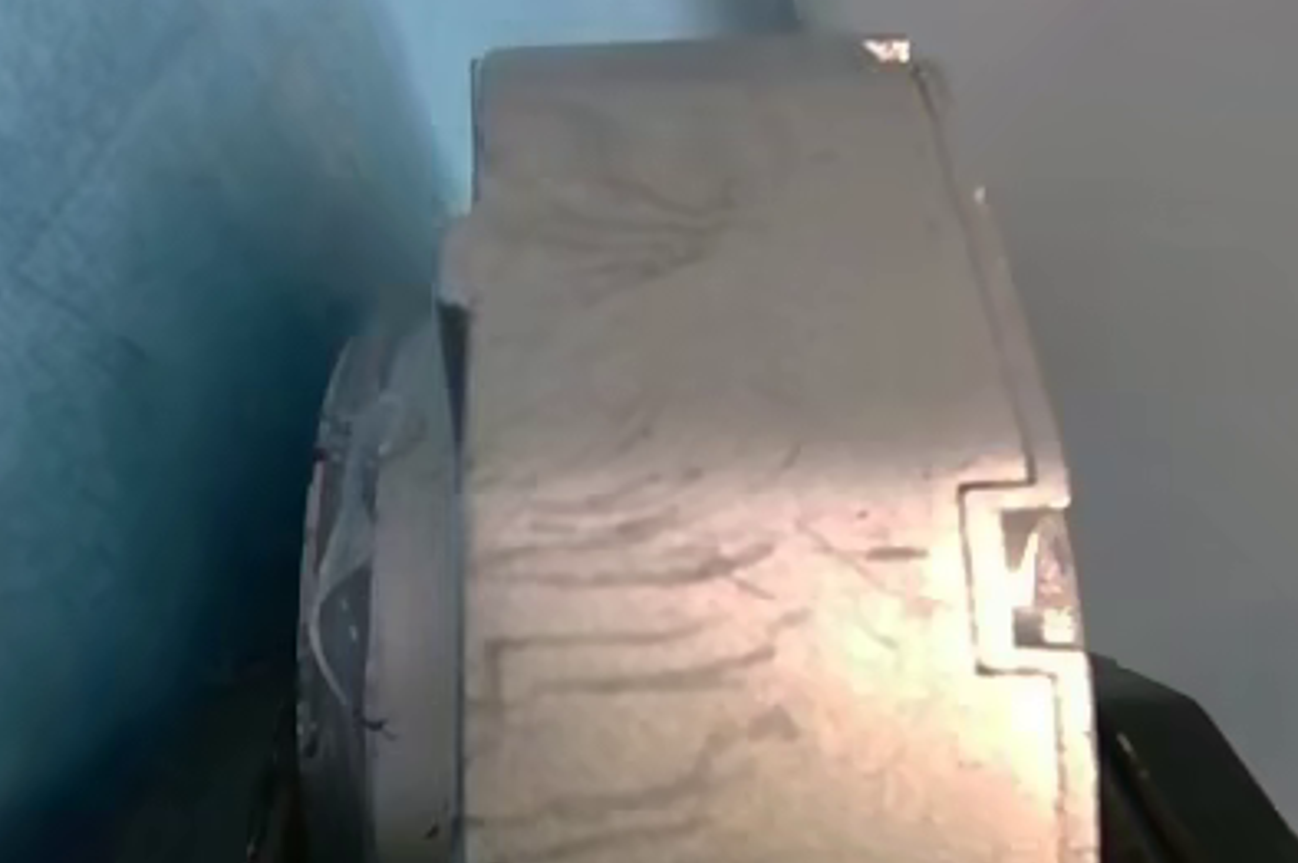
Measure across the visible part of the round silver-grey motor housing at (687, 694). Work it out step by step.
Physical size ~ 4.2 cm
Edges: (300, 714), (1087, 674)
Apparent size = sqrt((1087 - 300)**2 + (714 - 674)**2) = 788 px
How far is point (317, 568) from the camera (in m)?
0.08
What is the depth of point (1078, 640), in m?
0.06
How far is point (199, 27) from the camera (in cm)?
10.2
